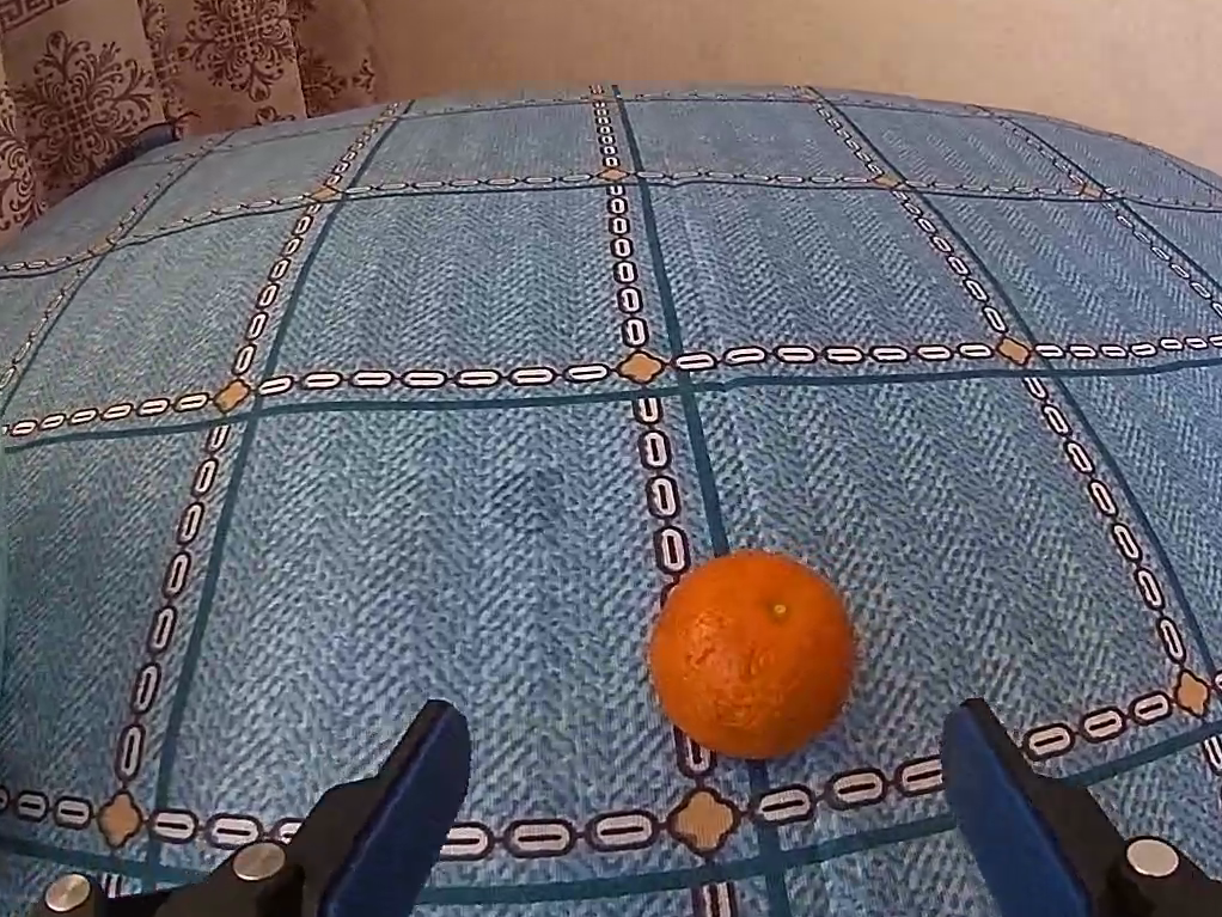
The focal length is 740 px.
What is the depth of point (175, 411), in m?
0.187
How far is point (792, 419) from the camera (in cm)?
20.4
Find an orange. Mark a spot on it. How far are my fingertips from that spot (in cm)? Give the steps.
Where the fingertips would meet: at (699, 712), depth ≈ 13.1 cm
Orange: at (751, 654), depth ≈ 12.5 cm
Ahead = object depth - fingertip depth = 12.5 - 13.1 = -0.6 cm
Right of the fingertips ≈ 0.9 cm
Down from the fingertips ≈ -1.2 cm
Distance = √(ahead² + right² + down²) = √((-0.6)² + 0.9² + (-1.2)²) = 1.6 cm
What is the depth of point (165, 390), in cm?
19.2
